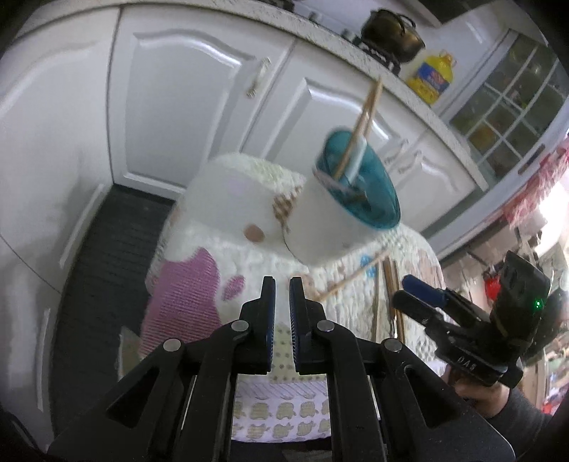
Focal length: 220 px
Less than 80 cm between the lens and the spot at x=283, y=153?
[A] No
[B] Yes
=> [B]
how far away is the spot at x=405, y=341 from the camera in this shot
[A] 52.6 cm
[B] 28.6 cm
=> [B]
For the spot at x=408, y=310 and the spot at x=229, y=114, which is farther from the camera?
[A] the spot at x=408, y=310
[B] the spot at x=229, y=114
=> [B]
How far back from the lens is the spot at x=420, y=92?
[A] 72.3 cm
[B] 34.9 cm
=> [A]
Determine whether the spot at x=355, y=118 is positioned farther from the camera than the spot at x=406, y=311.
[A] Yes
[B] No
=> [A]
Please give distance of the spot at x=408, y=310 from the spot at x=283, y=153.
[A] 36.6 cm
[B] 54.9 cm
[C] 24.4 cm
=> [B]
